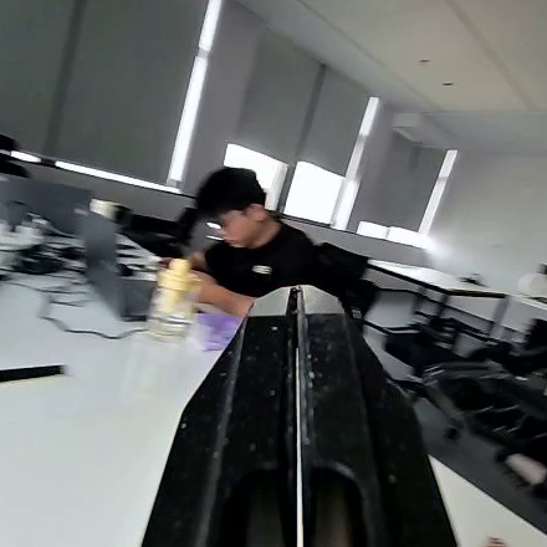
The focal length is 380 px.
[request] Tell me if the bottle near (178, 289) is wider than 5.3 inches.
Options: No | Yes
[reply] No
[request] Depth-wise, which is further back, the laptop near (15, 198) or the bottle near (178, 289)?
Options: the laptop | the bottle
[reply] the laptop
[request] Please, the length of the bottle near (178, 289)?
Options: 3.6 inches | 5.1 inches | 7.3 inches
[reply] 7.3 inches
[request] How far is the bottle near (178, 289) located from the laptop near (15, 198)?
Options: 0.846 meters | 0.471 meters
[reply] 0.846 meters
